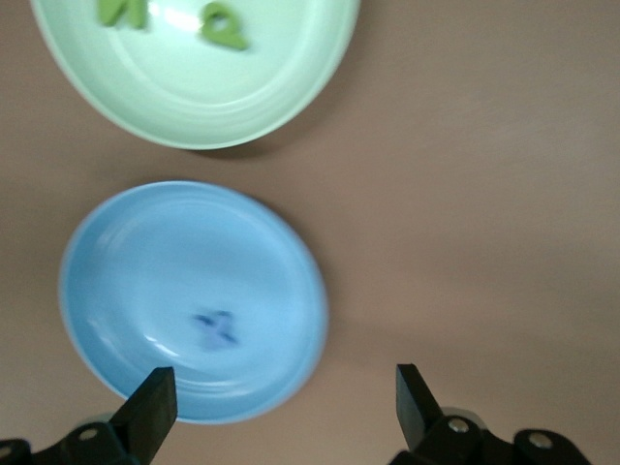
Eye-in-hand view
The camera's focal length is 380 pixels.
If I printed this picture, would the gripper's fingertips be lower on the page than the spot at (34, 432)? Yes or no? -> No.
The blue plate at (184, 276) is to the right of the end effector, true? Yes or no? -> no
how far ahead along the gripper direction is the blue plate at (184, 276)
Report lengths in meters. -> Close to 0.135 meters.
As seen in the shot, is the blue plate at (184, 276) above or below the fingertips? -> In the shot, the blue plate at (184, 276) is above the fingertips.
